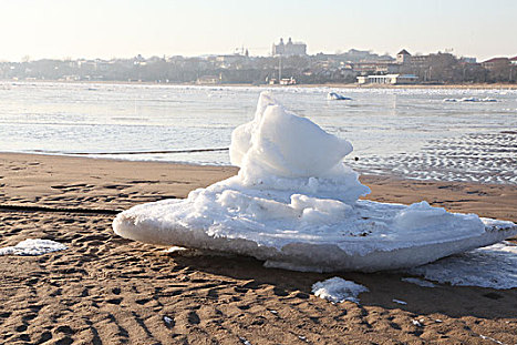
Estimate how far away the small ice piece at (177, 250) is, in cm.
607.2
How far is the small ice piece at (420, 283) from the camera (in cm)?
525.4
